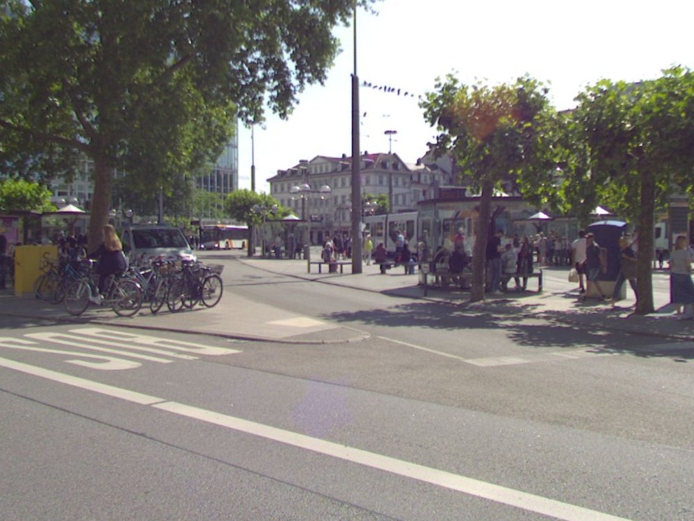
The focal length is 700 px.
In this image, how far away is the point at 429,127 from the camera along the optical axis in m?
18.4

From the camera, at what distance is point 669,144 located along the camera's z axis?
14431 mm

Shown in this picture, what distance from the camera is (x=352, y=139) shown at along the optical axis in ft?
95.2

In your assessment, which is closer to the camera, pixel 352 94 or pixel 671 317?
pixel 671 317

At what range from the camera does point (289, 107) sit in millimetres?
27841

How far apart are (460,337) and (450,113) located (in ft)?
25.7

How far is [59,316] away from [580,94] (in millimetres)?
12017

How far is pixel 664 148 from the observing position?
13517 mm

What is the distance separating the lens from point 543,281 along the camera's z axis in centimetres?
2086

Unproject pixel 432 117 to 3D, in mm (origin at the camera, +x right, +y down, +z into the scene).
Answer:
(2210, -3579, 18007)

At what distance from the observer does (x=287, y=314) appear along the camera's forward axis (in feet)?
47.7

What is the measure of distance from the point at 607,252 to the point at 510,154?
150 inches

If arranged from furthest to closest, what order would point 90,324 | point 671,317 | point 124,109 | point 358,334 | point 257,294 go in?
point 124,109
point 257,294
point 671,317
point 90,324
point 358,334

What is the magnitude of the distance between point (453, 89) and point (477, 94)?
4.51ft

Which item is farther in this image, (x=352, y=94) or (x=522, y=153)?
(x=352, y=94)

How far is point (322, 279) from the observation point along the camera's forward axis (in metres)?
26.9

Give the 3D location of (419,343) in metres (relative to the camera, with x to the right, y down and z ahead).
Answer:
(1.11, 1.23, 10.84)

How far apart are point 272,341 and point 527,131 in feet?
30.0

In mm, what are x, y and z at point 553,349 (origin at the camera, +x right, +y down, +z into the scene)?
(3064, 1281, 10556)

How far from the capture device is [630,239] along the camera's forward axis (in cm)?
1670

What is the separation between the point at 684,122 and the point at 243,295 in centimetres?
1172

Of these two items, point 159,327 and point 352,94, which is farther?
point 352,94

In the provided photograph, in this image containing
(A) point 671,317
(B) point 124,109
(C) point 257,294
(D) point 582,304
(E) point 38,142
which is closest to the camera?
(A) point 671,317
